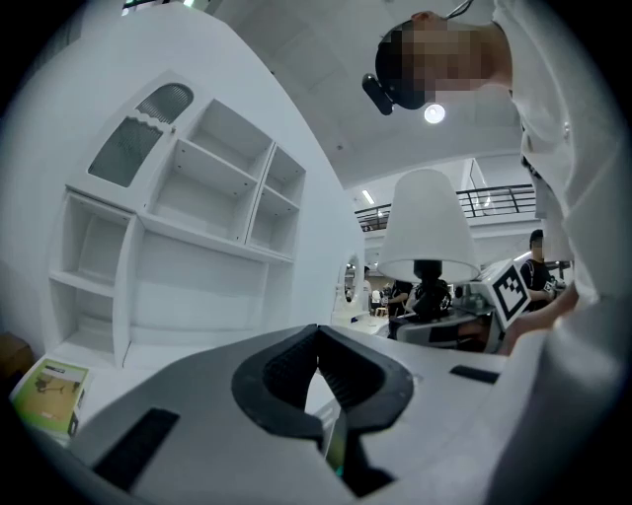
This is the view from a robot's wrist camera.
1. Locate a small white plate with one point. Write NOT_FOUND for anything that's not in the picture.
NOT_FOUND
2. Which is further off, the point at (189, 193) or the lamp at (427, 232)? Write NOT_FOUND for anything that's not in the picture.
The point at (189, 193).
